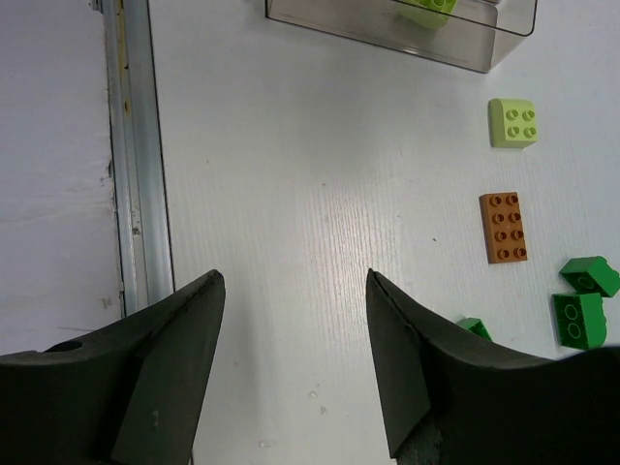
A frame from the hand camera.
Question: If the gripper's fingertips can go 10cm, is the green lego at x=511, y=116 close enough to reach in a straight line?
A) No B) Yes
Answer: A

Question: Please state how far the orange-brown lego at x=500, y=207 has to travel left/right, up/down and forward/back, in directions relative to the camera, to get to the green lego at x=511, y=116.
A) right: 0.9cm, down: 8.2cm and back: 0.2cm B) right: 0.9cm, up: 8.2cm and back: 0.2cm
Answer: B

